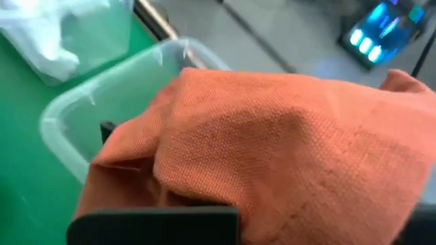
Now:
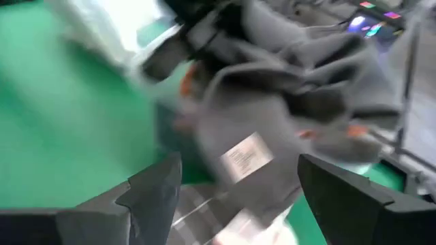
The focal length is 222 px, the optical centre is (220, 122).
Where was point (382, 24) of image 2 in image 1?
[400, 21]
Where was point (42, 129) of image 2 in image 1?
out of view
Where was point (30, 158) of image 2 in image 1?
out of view
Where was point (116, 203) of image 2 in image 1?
on the gripper
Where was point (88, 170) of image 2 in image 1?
out of view
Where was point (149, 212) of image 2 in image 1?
on the gripper
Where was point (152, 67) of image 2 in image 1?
moved
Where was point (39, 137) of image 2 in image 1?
out of view
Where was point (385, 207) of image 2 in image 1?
on the gripper
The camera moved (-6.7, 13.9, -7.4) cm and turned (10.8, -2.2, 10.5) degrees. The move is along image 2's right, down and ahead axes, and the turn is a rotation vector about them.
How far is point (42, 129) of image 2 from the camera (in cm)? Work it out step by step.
Match in image 1: out of view, so can't triangulate
Estimated depth ≈ 31.9 cm
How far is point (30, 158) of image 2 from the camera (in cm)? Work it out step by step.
Match in image 1: out of view, so can't triangulate
Estimated depth ≈ 29.0 cm
